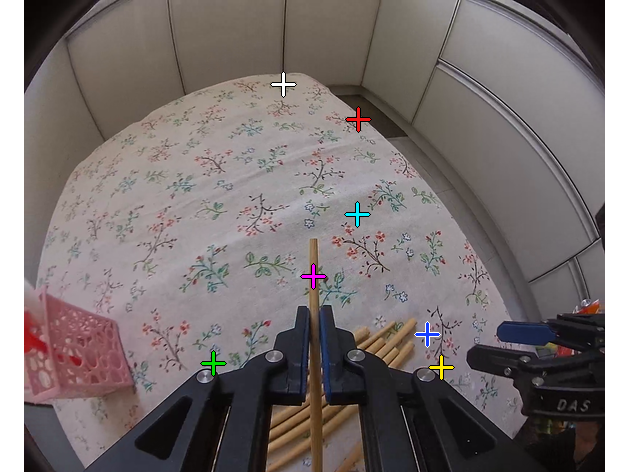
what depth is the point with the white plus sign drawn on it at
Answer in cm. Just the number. 34
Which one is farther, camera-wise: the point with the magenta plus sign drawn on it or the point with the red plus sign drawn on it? point with the red plus sign drawn on it
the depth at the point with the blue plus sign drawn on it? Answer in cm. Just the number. 18
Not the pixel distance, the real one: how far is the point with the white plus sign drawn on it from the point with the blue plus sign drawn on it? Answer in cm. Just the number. 47
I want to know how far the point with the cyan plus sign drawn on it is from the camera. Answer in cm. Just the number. 22
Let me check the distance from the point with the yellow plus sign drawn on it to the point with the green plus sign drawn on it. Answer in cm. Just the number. 20
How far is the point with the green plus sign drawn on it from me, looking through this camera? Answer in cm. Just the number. 15
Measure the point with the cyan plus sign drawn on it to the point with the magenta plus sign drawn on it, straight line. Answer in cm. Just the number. 11
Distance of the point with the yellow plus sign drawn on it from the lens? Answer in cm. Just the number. 17
